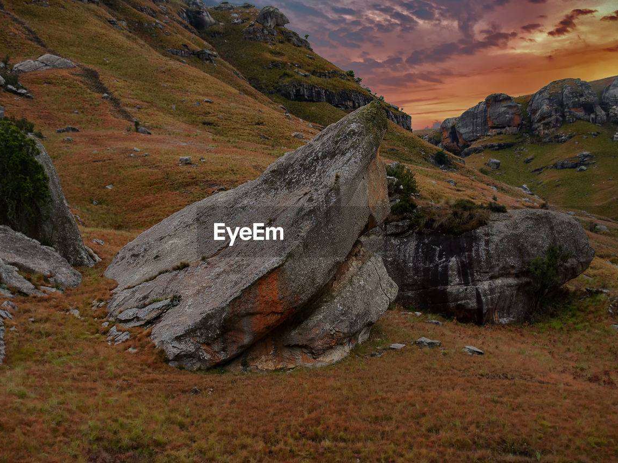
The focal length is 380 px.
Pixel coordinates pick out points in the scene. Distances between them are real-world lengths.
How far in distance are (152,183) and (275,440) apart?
1917 inches

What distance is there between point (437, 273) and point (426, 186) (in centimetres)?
3650

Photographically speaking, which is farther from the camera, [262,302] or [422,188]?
[422,188]

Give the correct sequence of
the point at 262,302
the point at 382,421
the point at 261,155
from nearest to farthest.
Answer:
the point at 382,421 → the point at 262,302 → the point at 261,155

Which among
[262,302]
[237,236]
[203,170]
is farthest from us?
[203,170]

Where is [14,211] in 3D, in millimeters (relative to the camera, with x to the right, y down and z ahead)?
(-19337, -1320, 24672)

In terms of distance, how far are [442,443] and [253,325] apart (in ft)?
29.3

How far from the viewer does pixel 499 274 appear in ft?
98.1

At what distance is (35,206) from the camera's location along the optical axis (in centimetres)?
2573

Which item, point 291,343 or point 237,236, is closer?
point 291,343

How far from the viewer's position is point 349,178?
67.3 ft

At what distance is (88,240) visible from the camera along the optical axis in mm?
33174

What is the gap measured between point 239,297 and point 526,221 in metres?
25.6

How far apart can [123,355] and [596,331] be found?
31.1 m

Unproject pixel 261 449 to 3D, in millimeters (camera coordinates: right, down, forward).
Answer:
(-1499, 6874, 11987)

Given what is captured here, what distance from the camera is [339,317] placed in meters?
19.7

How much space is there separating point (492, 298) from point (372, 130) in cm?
1669

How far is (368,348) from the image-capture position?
21.3 m

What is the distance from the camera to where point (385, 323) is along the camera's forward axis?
83.8ft

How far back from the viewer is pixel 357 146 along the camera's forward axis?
21533mm

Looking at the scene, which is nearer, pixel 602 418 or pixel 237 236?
pixel 602 418

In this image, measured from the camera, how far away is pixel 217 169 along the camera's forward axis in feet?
192

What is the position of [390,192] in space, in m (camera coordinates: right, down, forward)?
(7.82, -3.76, 36.99)
